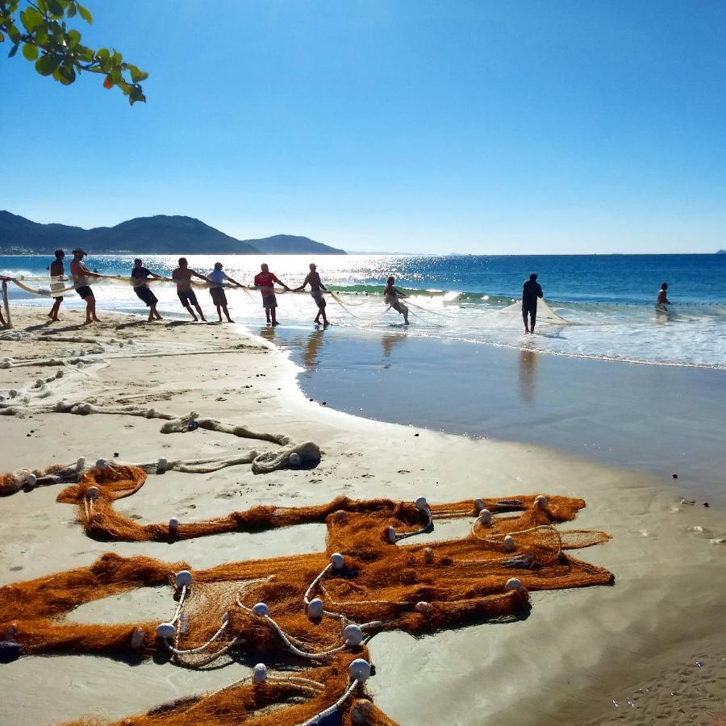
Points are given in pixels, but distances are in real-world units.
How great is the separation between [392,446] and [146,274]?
14.4 m

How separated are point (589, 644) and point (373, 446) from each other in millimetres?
3285

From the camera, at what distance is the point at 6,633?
2779 millimetres

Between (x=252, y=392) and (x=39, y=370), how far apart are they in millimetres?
3930

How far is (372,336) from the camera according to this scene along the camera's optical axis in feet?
52.8

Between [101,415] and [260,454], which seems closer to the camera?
[260,454]

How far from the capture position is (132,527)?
13.2 feet

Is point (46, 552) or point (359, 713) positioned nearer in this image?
point (359, 713)

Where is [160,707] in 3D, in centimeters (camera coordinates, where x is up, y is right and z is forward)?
(-143, -85, 241)

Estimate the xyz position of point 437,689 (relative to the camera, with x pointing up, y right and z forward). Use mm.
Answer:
(-1478, 338, 2617)

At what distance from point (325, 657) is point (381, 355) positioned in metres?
9.85

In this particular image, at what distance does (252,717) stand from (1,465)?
4035 millimetres

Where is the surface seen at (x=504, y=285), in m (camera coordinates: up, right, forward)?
(7.76, 14.12, 57.59)

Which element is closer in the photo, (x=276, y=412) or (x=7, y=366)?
(x=276, y=412)

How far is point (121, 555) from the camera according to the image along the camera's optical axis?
368cm

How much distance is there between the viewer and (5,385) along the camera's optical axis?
27.6 ft

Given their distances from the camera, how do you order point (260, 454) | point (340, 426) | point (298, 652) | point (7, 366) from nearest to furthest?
1. point (298, 652)
2. point (260, 454)
3. point (340, 426)
4. point (7, 366)

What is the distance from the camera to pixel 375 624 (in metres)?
3.03

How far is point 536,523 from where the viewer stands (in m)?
4.20

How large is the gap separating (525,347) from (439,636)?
39.0 feet

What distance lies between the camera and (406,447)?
5996 millimetres

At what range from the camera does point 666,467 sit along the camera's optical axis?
545 cm

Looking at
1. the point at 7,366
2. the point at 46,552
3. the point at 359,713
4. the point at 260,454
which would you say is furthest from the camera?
the point at 7,366
